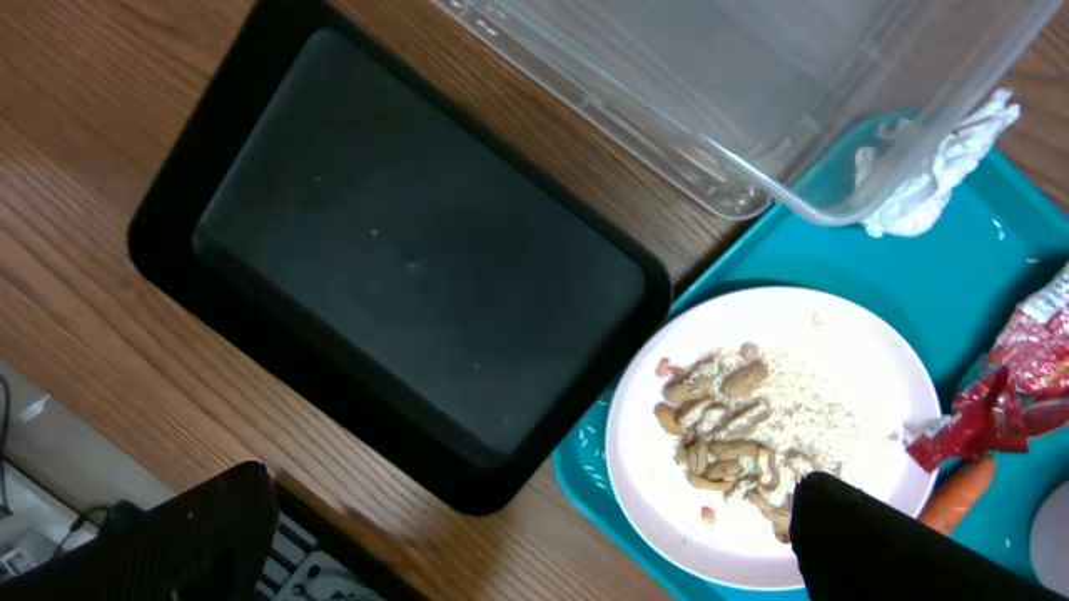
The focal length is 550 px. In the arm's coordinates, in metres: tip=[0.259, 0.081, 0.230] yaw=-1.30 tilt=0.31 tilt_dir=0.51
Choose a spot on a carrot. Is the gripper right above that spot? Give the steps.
Carrot: pixel (956, 498)
Where the gripper would land: (564, 297)
Offset right in the picture ≈ 0.229 m
Offset up in the picture ≈ -0.108 m
Picture right, in the arm's axes = (cos(yaw), sin(yaw)) = (cos(-1.30), sin(-1.30)) = (0.267, -0.964)
Picture up, in the arm's axes = (-sin(yaw), cos(yaw)) = (0.964, 0.267)
Move = offset right × picture right + offset up × picture up = 0.229 × (0.267, -0.964) + (-0.108) × (0.964, 0.267) = (-0.043, -0.250) m
New position = tip + move = (0.259, 0.081) + (-0.043, -0.250) = (0.216, -0.169) m
Distance to move = √((-0.043)² + (-0.250)²) = 0.254 m
Lined up (within 0.02 m)? 0.254 ≥ 0.02, so no
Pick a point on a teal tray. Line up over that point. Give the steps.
Teal tray: pixel (944, 281)
Where the gripper would land: (564, 297)
Offset right in the picture ≈ 0.216 m
Offset up in the picture ≈ 0.016 m
Picture right, in the arm's axes = (cos(yaw), sin(yaw)) = (cos(-1.30), sin(-1.30)) = (0.267, -0.964)
Picture up, in the arm's axes = (-sin(yaw), cos(yaw)) = (0.964, 0.267)
Move = offset right × picture right + offset up × picture up = 0.216 × (0.267, -0.964) + 0.016 × (0.964, 0.267) = (0.073, -0.204) m
New position = tip + move = (0.259, 0.081) + (0.073, -0.204) = (0.332, -0.123) m
Distance to move = √(0.073² + (-0.204)²) = 0.217 m
Lined up to begin with (within 0.02 m)? 0.217 ≥ 0.02, so no
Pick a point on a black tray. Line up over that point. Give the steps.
Black tray: pixel (351, 231)
Where the gripper would land: (564, 297)
Offset right in the picture ≈ -0.131 m
Offset up in the picture ≈ 0.038 m
Picture right, in the arm's axes = (cos(yaw), sin(yaw)) = (cos(-1.30), sin(-1.30)) = (0.267, -0.964)
Picture up, in the arm's axes = (-sin(yaw), cos(yaw)) = (0.964, 0.267)
Move = offset right × picture right + offset up × picture up = -0.131 × (0.267, -0.964) + 0.038 × (0.964, 0.267) = (0.002, 0.136) m
New position = tip + move = (0.259, 0.081) + (0.002, 0.136) = (0.261, 0.217) m
Distance to move = √(0.002² + 0.136²) = 0.136 m
Lined up to begin with (within 0.02 m)? 0.136 ≥ 0.02, so no
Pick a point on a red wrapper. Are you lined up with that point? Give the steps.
Red wrapper: pixel (1011, 408)
Where the gripper would land: (564, 297)
Offset right in the picture ≈ 0.247 m
Offset up in the picture ≈ -0.051 m
Picture right, in the arm's axes = (cos(yaw), sin(yaw)) = (cos(-1.30), sin(-1.30)) = (0.267, -0.964)
Picture up, in the arm's axes = (-sin(yaw), cos(yaw)) = (0.964, 0.267)
Move = offset right × picture right + offset up × picture up = 0.247 × (0.267, -0.964) + (-0.051) × (0.964, 0.267) = (0.017, -0.252) m
New position = tip + move = (0.259, 0.081) + (0.017, -0.252) = (0.276, -0.171) m
Distance to move = √(0.017² + (-0.252)²) = 0.253 m
Lined up (within 0.02 m)? 0.253 ≥ 0.02, so no
